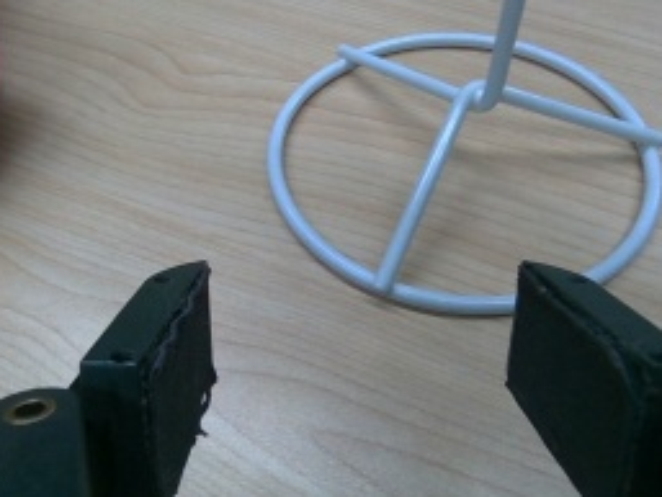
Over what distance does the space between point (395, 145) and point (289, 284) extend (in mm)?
70

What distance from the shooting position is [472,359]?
0.16m

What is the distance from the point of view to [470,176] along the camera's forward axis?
197 millimetres

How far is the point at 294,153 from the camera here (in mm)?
207

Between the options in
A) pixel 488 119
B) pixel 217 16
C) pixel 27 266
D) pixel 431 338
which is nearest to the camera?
pixel 431 338

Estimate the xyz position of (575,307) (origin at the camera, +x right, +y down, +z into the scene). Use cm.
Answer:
(3.7, 0.9, 8.5)

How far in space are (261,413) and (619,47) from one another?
20.8 centimetres

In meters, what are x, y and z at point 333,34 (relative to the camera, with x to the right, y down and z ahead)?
(0.001, -0.095, 0.252)

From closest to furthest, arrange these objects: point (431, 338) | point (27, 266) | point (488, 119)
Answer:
point (431, 338), point (27, 266), point (488, 119)

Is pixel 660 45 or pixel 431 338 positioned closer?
pixel 431 338

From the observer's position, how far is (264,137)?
21.4 centimetres

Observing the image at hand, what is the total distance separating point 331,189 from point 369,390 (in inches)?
2.94

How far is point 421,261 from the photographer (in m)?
0.18

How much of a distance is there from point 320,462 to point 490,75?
0.12 m

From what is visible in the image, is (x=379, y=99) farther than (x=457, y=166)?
Yes

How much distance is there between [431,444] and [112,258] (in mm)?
115

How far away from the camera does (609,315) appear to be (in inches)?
3.17

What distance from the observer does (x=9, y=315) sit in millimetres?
170

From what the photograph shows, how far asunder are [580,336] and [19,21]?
0.29m

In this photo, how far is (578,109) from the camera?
18.8 cm

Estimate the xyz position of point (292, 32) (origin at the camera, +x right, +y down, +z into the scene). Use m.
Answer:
(-0.018, -0.097, 0.254)

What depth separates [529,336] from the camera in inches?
3.81

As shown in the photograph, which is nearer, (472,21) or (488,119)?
(488,119)
